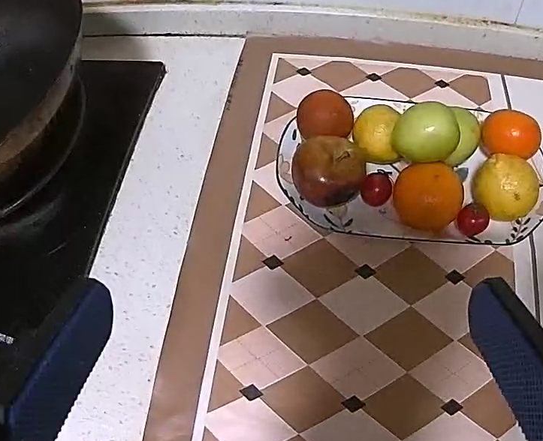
Which of the point at (178, 378) and the point at (414, 73) is at the greater distance from the camera? -> the point at (414, 73)
Check whether the point at (261, 167) lies at a greater depth than the point at (77, 434). -> yes
What is the distance between the camera and the point at (303, 40)? -> around 54.6 cm
Tell me how far into the scene the point at (467, 142) sits, measured from the camera. -> around 40.0 cm
